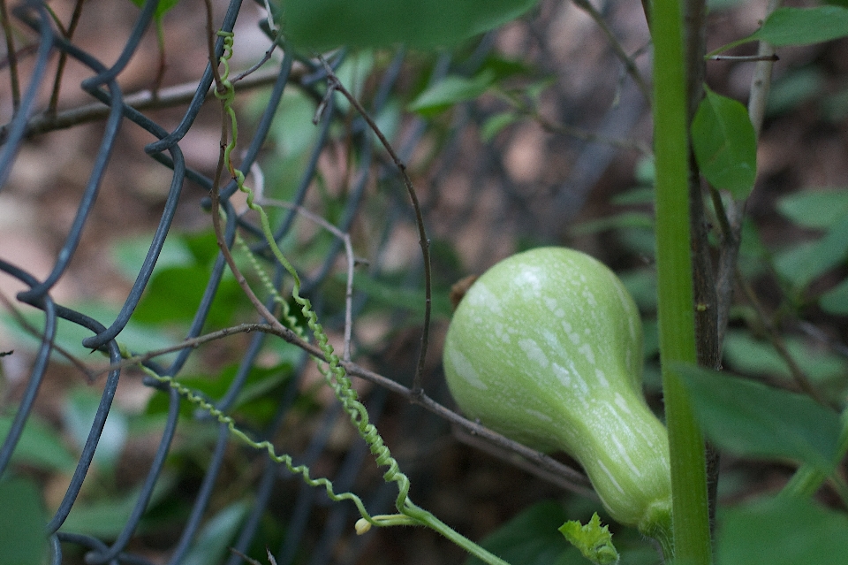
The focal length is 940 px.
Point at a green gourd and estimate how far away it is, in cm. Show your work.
Position in the image: (565, 375)
Endpoints: (491, 269), (669, 539)
Span in pixels = sqrt((669 - 491)^2 + (539 - 269)^2) = 323 px
True span ≈ 10.9 cm
Distance from the camera = focal length * true span / span in pixels = 940 * 10.9 / 323 = 31.7 cm
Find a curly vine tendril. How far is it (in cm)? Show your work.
Position in the image: (320, 336)
Endpoints: (221, 32), (373, 523)
Span in pixels = sqrt((373 - 221)^2 + (523 - 32)^2) = 514 px
True span ≈ 15.6 cm
Distance from the camera = focal length * true span / span in pixels = 940 * 15.6 / 514 = 28.5 cm
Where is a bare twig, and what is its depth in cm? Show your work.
Position in the image: (417, 215)
Endpoints: (319, 56), (422, 393)
Span in pixels = sqrt((422 - 319)^2 + (393 - 56)^2) = 352 px
True span ≈ 10.9 cm
Distance from the camera = focal length * true span / span in pixels = 940 * 10.9 / 352 = 29.1 cm
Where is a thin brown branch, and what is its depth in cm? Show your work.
Position in the image: (392, 386)
Endpoints: (102, 369), (586, 478)
Span in pixels = sqrt((586 - 102)^2 + (478 - 369)^2) = 496 px
True span ≈ 16.4 cm
Distance from the camera = focal length * true span / span in pixels = 940 * 16.4 / 496 = 31.1 cm
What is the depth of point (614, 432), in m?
0.30
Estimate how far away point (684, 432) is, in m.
0.25
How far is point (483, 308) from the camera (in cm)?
32.7
